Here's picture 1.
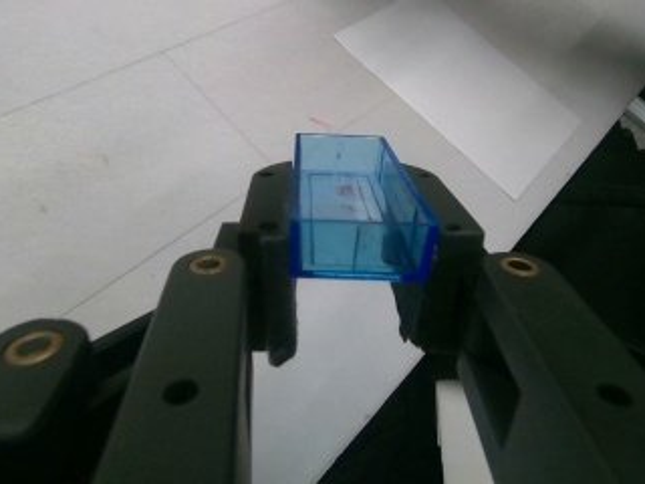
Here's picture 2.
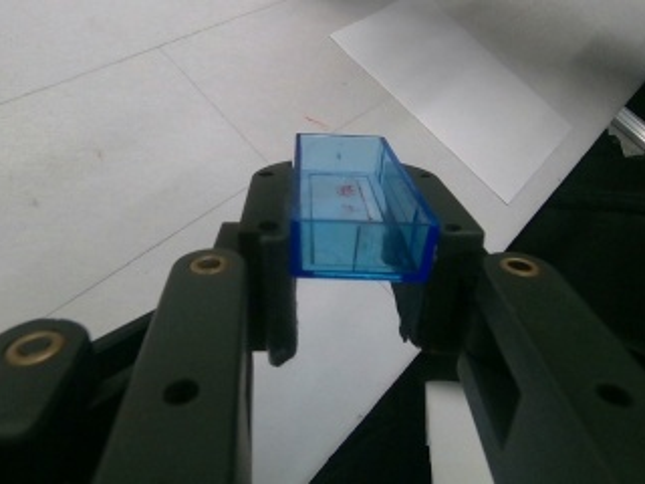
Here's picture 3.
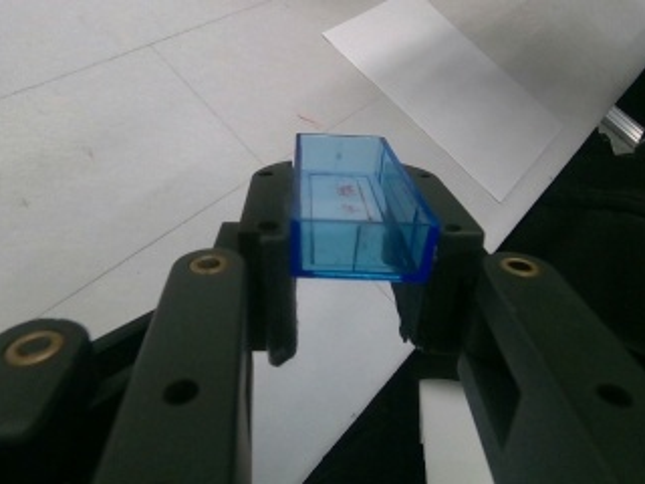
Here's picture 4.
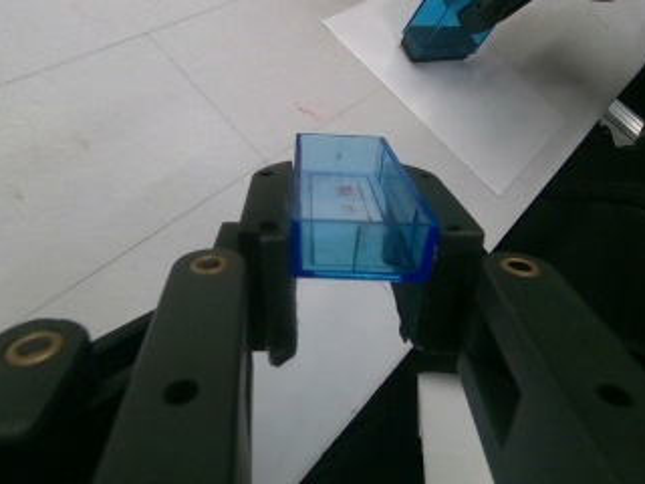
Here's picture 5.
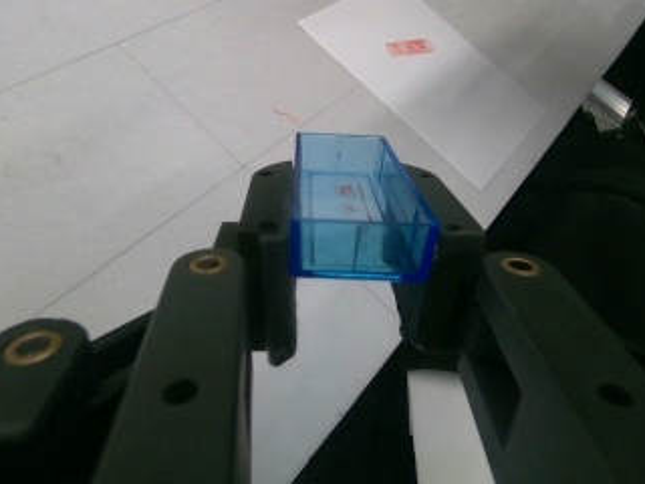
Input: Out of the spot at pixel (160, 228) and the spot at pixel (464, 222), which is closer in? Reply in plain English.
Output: That's the spot at pixel (464, 222).
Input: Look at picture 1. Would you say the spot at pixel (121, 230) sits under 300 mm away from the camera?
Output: yes
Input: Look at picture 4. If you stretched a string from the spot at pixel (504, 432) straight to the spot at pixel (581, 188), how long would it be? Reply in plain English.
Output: It comes to 264 mm.
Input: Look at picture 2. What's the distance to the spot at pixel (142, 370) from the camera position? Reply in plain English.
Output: Its depth is about 56 mm.
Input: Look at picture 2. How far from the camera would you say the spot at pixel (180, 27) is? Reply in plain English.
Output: 234 mm or so.
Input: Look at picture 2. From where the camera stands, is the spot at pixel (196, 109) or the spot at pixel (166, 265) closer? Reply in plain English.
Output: Should be the spot at pixel (166, 265).
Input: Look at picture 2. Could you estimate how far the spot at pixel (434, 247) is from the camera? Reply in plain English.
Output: I'd estimate 87 mm.
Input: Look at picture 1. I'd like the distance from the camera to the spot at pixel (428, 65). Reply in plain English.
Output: 281 mm or so.
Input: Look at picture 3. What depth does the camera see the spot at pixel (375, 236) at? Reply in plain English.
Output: The camera is 88 mm from the spot at pixel (375, 236).
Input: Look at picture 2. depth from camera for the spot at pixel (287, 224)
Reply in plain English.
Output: It's about 89 mm away.
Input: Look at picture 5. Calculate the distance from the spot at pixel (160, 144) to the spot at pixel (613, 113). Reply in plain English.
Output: It comes to 1690 mm.
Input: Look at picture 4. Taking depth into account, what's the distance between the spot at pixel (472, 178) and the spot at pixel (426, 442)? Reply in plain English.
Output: About 144 mm.
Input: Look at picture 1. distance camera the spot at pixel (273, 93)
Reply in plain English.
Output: Its depth is about 234 mm.
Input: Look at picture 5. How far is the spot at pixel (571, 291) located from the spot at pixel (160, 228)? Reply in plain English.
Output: 153 mm or so.
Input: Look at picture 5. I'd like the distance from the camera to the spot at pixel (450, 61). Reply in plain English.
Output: Somewhere near 292 mm.
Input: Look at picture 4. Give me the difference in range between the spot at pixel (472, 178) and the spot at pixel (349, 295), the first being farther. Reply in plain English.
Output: It's 57 mm farther away.
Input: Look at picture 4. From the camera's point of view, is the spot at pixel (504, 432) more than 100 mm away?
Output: no
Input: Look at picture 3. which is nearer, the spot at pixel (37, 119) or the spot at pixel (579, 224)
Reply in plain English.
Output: The closer one is the spot at pixel (37, 119).
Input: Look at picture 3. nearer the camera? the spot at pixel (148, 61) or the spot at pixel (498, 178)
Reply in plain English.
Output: The spot at pixel (148, 61), by the look of it.
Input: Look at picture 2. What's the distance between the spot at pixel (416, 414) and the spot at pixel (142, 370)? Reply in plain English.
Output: approx 175 mm
